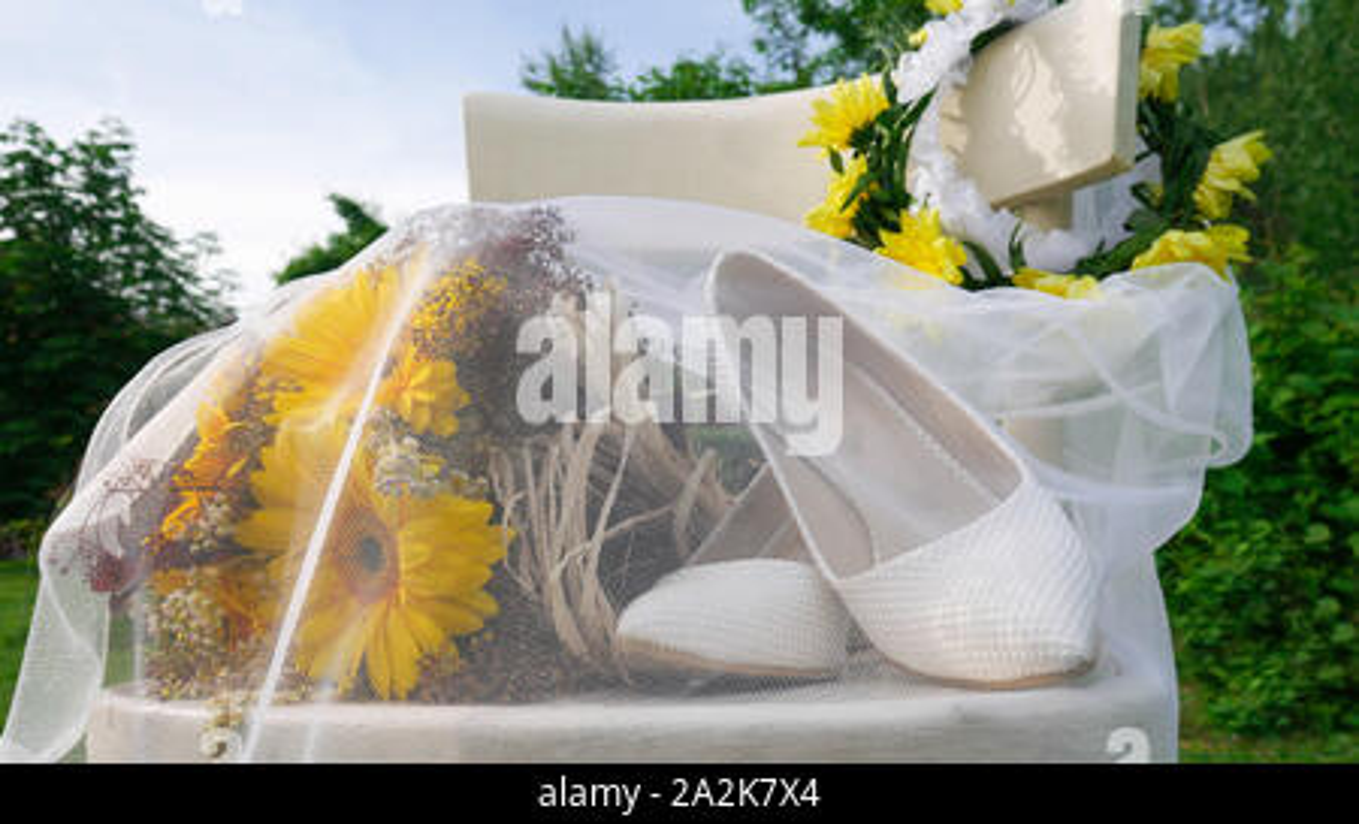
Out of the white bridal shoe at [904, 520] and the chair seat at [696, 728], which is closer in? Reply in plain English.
The chair seat, it seems.
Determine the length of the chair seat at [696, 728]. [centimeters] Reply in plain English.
Roughly 41.4cm at its longest.
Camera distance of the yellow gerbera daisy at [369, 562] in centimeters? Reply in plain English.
52.0cm or so.
